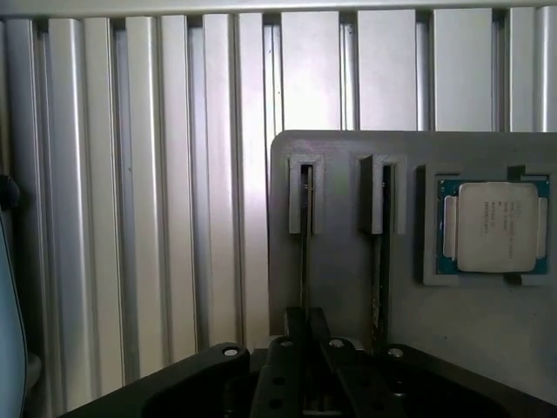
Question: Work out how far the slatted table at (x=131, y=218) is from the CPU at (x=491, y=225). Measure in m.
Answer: 0.177

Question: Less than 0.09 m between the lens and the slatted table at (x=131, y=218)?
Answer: No.

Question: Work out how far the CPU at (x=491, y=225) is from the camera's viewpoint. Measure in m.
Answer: 0.157

